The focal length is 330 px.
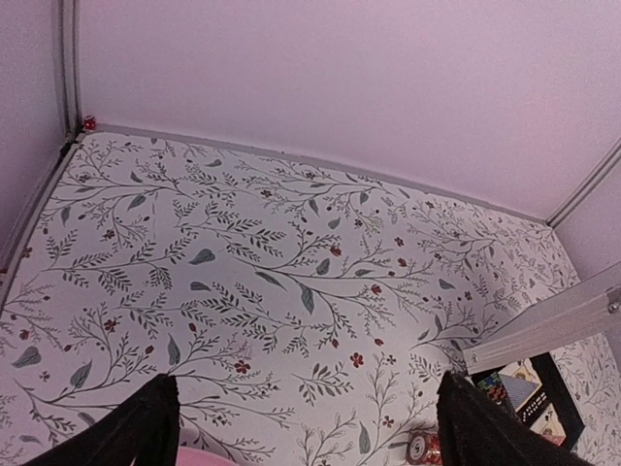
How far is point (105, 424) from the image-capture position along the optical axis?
6.0 centimetres

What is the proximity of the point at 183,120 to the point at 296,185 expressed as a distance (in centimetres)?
21.6

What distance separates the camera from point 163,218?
381mm

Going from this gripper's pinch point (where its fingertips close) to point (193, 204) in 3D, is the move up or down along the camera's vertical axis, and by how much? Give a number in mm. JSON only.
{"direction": "up", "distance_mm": 83}

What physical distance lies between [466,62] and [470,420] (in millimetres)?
542

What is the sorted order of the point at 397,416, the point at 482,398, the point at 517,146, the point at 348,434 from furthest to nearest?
the point at 517,146
the point at 397,416
the point at 348,434
the point at 482,398

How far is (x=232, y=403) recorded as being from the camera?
275mm

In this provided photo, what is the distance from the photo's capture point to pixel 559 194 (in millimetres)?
724

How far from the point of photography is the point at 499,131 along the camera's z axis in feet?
1.84

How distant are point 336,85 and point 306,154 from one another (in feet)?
0.46

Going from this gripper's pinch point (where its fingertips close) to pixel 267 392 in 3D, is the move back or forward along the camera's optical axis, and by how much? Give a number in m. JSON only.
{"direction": "forward", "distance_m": 0.200}

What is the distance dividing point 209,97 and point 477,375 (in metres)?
0.54

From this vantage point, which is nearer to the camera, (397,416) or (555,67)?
(397,416)

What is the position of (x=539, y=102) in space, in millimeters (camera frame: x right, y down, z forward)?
(454, -248, 508)

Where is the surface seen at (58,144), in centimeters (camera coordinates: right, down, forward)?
(-41.1, -14.0, 42.8)

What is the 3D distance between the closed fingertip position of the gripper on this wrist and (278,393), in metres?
0.23

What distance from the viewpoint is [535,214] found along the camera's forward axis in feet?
2.56

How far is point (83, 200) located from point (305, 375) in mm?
340

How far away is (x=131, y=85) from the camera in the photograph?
43.1cm

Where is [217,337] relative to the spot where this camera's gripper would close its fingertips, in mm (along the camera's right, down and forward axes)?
(-91, 58, 220)

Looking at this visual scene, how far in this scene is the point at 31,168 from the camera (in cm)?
36.0

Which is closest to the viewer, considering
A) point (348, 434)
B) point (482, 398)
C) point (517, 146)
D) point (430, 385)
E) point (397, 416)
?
point (482, 398)

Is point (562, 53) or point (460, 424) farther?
point (562, 53)

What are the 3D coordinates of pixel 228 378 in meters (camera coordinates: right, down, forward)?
(-0.076, 0.144, 0.290)

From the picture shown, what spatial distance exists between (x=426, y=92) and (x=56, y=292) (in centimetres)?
58.8

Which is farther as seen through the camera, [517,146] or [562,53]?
[517,146]

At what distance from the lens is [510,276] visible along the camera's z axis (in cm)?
54.6
